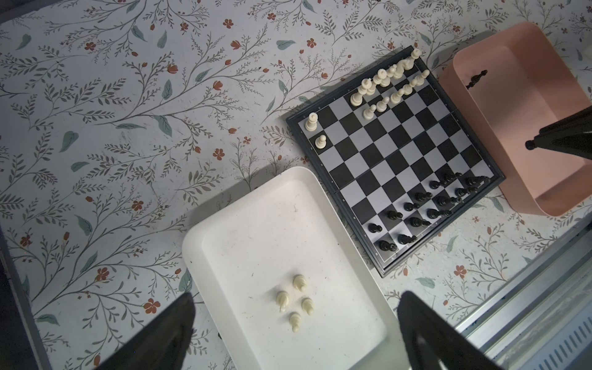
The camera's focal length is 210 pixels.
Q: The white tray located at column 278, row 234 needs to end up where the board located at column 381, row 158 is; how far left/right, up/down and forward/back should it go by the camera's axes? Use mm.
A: 151 mm right, then 102 mm up, then 13 mm forward
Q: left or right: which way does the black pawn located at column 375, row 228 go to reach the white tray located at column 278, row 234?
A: Left
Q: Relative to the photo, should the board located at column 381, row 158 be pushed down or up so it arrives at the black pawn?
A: Down
